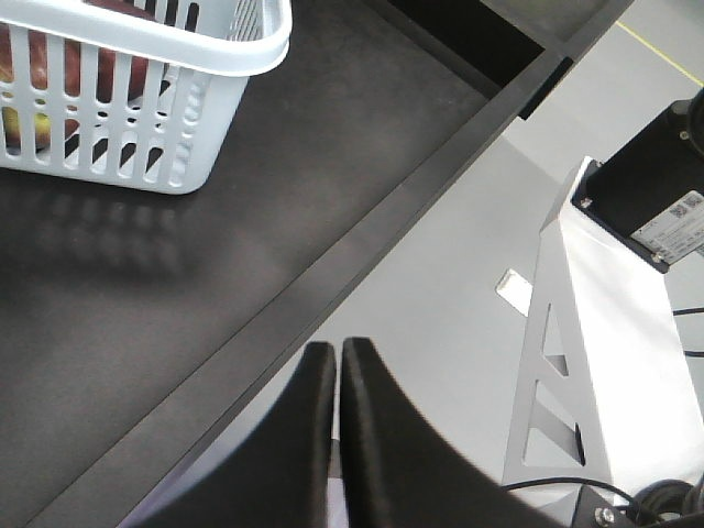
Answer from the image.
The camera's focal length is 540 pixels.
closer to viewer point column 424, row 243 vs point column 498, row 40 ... point column 498, row 40
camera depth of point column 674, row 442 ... 0.35 metres
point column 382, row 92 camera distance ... 0.60 metres
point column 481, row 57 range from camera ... 0.70 metres
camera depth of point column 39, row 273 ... 0.33 metres
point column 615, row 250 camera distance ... 0.44 metres
